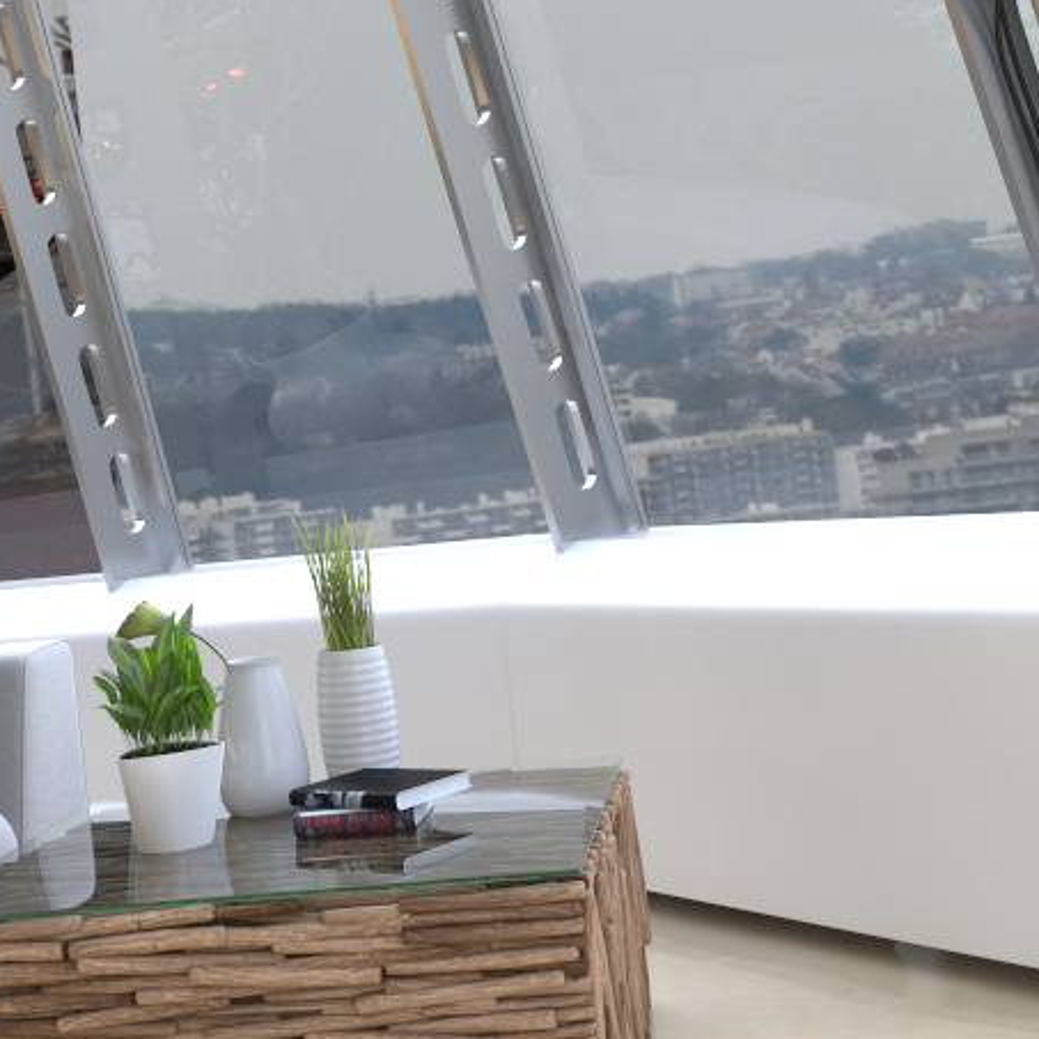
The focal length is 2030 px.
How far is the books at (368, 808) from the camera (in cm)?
316.3
